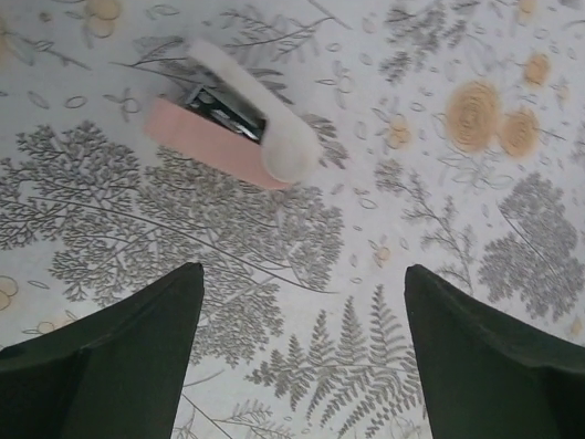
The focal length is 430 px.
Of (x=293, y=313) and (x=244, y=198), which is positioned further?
(x=293, y=313)

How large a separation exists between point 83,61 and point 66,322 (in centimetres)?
10.7

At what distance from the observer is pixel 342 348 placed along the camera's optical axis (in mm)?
246

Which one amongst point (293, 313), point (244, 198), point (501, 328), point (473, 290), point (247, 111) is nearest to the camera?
point (501, 328)

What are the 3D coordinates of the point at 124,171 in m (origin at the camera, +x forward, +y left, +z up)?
(0.180, 0.069, 0.020)

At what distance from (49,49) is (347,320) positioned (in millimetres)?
189

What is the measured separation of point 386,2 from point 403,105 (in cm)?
5.0

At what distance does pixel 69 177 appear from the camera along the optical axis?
0.566 feet

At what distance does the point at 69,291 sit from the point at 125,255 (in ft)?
0.087

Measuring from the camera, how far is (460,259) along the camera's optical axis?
265 mm

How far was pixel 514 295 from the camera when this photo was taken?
0.294m

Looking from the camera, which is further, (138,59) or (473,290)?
(473,290)

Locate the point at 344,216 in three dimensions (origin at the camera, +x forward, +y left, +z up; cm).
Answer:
(22.5, -2.7, 0.2)

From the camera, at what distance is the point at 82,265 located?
0.183 metres

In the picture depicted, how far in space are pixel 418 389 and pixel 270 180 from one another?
18.8 cm

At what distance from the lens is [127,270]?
19.0 centimetres

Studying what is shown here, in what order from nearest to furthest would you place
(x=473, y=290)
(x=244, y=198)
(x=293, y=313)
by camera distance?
(x=244, y=198), (x=293, y=313), (x=473, y=290)

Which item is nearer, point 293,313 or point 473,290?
point 293,313

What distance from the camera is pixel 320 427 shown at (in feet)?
0.835

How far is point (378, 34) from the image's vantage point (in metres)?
0.207

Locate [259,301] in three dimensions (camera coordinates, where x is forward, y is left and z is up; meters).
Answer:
(0.218, 0.017, -0.041)

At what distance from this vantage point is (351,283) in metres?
0.237

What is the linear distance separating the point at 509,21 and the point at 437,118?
0.232ft
